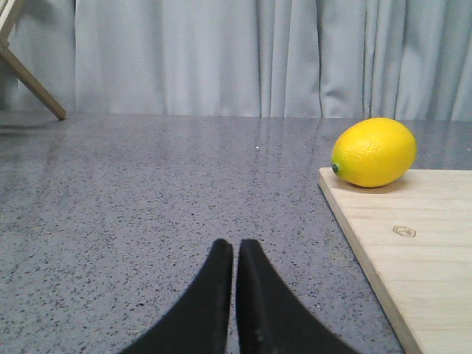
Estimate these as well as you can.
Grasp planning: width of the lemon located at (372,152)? around 0.08 m
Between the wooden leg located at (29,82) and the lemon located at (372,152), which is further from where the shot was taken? the wooden leg
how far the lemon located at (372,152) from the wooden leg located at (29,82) around 0.52 m
